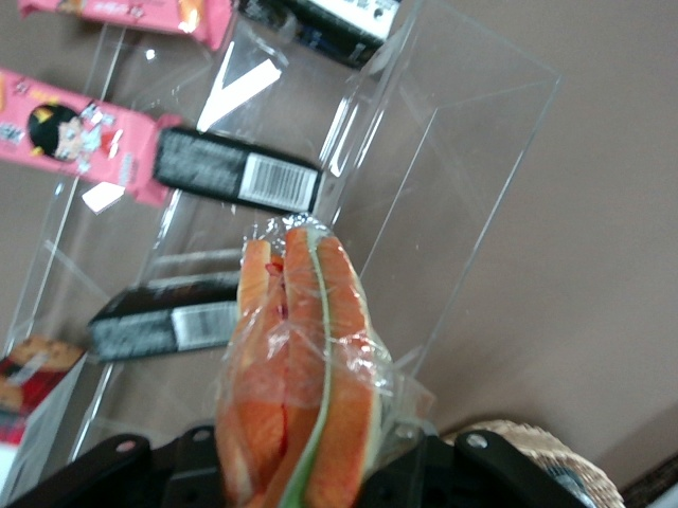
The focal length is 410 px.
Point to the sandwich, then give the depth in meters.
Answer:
(302, 361), 0.111 meters

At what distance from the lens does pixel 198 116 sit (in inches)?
12.02

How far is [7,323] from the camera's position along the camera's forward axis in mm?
319

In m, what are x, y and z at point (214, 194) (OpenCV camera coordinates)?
(-0.060, -0.028, 0.188)

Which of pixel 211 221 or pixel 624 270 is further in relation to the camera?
pixel 624 270

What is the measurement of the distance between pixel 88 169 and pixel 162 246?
0.089 m

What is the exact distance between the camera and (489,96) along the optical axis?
33.5 cm

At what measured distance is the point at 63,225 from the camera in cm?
30.8

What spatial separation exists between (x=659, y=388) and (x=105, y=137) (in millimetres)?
563

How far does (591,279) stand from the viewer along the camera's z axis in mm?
391

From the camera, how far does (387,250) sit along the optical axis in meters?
0.353

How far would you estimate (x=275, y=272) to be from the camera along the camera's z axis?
147 mm

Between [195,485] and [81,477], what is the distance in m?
0.031

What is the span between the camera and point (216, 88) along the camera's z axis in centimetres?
30.2

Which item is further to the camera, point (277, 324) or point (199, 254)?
point (199, 254)

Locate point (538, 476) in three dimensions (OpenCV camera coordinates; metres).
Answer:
(0.043, 0.049, 0.089)

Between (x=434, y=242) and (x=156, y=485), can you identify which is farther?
(x=434, y=242)

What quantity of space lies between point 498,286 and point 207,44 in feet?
1.002
